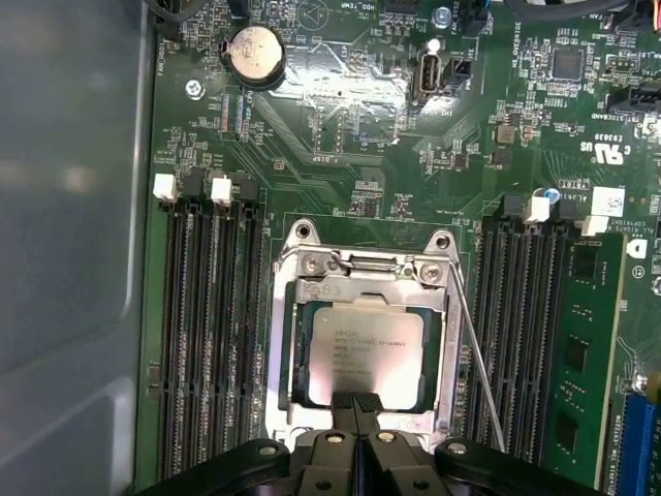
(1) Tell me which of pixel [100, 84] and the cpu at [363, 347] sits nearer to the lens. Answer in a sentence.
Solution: Between pixel [100, 84] and the cpu at [363, 347], the one closer to the camera is pixel [100, 84].
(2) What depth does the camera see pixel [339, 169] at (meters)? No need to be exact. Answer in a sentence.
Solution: The range from the camera to pixel [339, 169] is 0.16m.
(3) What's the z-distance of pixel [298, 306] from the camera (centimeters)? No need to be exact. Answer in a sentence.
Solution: The distance from the camera to pixel [298, 306] is 16cm.
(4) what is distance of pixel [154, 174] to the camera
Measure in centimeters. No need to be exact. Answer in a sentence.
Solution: Pixel [154, 174] is at a depth of 16cm.
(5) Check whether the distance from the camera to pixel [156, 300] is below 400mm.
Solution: Yes.
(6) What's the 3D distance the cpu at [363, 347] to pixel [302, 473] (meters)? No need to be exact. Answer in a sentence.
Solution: In the real scene, the cpu at [363, 347] and pixel [302, 473] are separated by 0.07m, point to point.
